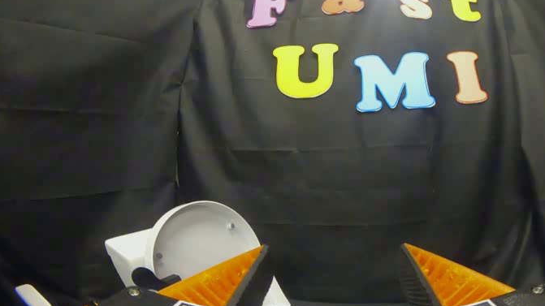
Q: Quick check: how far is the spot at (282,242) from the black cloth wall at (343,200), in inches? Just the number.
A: 15.5
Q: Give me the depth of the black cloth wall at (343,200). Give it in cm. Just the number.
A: 113.0
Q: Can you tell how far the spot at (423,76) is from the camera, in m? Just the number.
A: 1.015
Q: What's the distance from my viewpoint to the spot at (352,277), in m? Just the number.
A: 1.117
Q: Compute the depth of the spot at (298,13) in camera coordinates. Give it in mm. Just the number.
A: 1286
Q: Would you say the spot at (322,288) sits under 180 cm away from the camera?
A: yes
